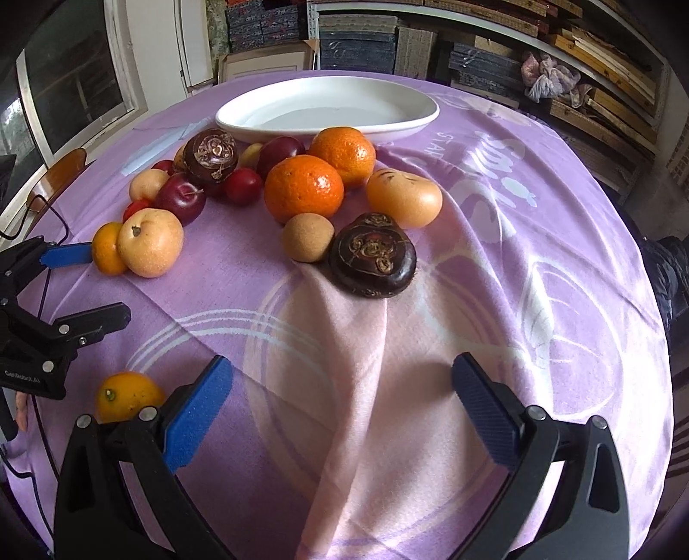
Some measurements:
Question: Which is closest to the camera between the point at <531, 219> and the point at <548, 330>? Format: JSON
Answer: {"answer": "point at <548, 330>"}

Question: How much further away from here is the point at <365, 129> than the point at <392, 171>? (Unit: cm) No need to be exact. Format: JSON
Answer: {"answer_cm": 3}

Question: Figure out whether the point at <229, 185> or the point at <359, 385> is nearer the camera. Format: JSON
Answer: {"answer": "point at <359, 385>"}

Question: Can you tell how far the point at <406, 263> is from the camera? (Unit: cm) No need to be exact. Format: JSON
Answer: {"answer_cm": 13}

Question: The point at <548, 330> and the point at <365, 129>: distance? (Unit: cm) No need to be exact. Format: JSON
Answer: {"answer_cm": 19}

